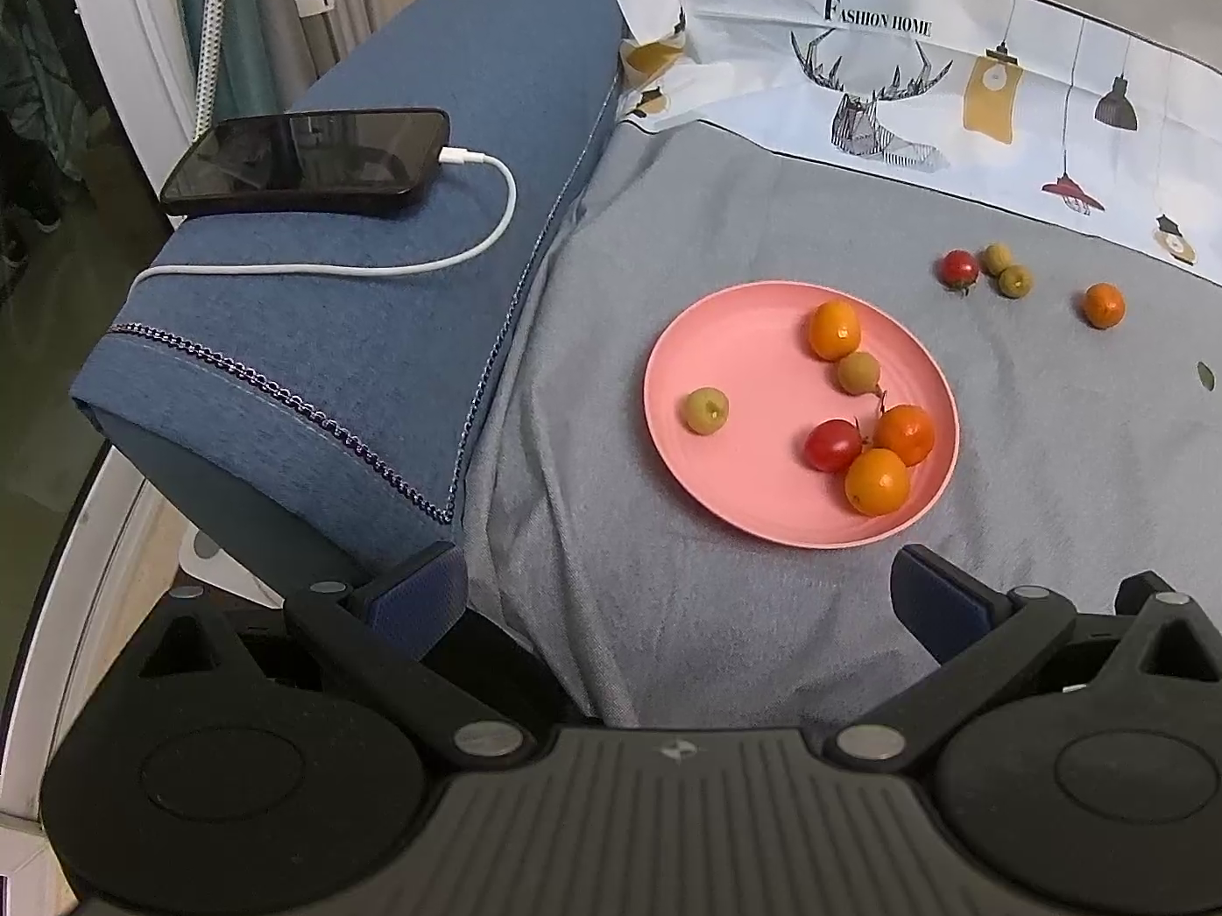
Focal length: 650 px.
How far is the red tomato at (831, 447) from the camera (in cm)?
37.6
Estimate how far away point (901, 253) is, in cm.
51.2
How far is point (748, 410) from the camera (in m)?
0.402
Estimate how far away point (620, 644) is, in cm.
31.5
